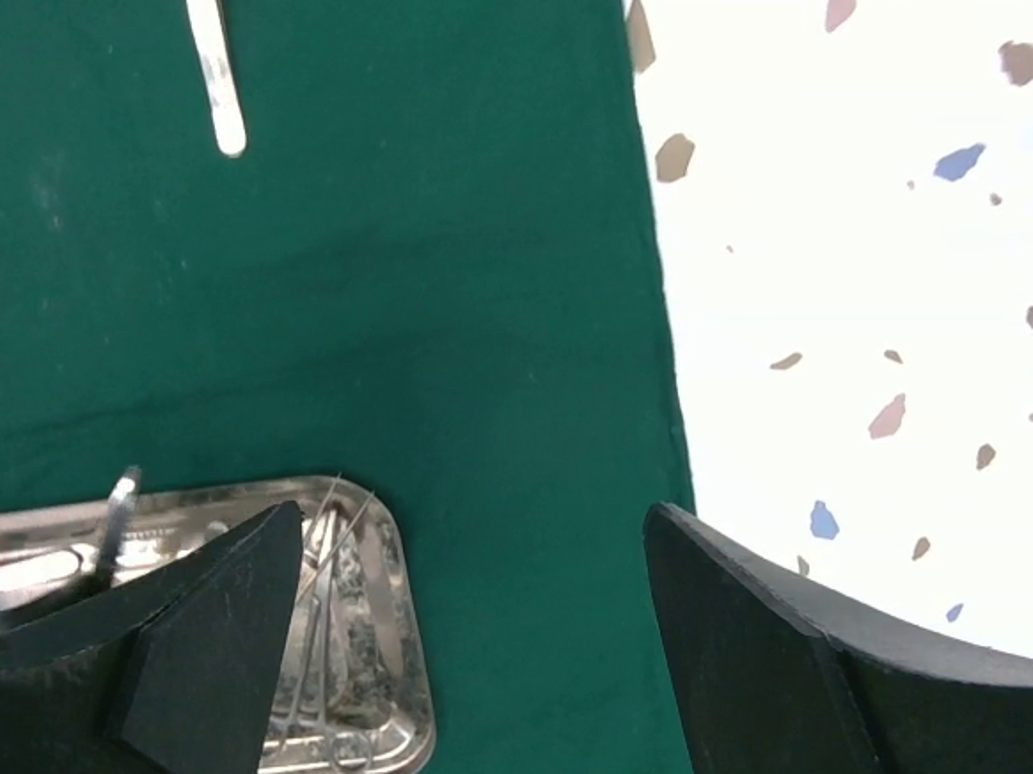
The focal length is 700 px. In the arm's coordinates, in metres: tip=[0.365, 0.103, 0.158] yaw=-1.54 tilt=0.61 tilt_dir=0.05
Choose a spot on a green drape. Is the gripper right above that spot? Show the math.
Green drape: at (407, 297)
Going straight down, the gripper lands at: (481, 388)
Error right in the image: about -0.029 m
Error up in the image: about 0.038 m
Image right, in the arm's axes = (cos(yaw), sin(yaw)) = (cos(-1.54), sin(-1.54)) = (0.031, -1.000)
Image up, in the arm's axes = (-sin(yaw), cos(yaw)) = (1.000, 0.031)
Move = error right * image right + error up * image up = -0.029 * (0.031, -1.000) + 0.038 * (1.000, 0.031) = (0.037, 0.030) m
Goal = tip + move = (0.365, 0.103) + (0.037, 0.030) = (0.402, 0.133) m
Length of the move = sqrt(0.037^2 + 0.030^2) = 0.048 m
Lined up (within 0.02 m)? 0.048 >= 0.02, so no
